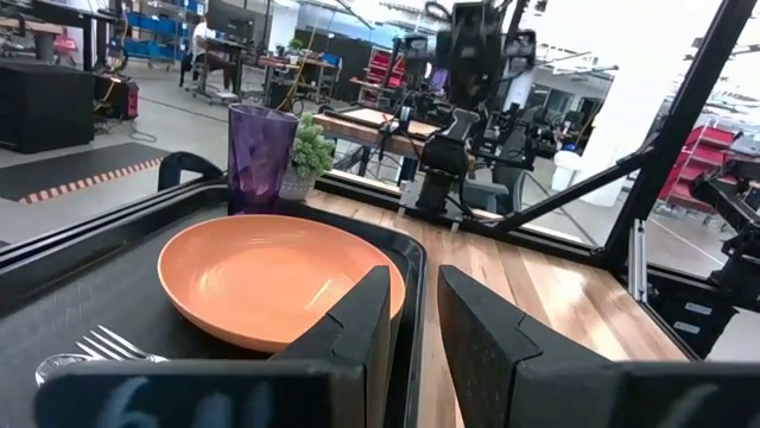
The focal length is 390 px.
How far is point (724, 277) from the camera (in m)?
0.731
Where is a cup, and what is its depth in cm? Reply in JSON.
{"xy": [263, 126], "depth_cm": 47.9}
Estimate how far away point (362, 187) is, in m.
0.826
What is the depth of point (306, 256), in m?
0.493
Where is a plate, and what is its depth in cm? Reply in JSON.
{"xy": [257, 271], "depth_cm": 43.7}
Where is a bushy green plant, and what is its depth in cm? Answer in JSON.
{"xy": [312, 149], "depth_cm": 64.8}
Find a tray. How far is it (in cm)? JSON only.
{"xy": [86, 284], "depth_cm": 35.1}
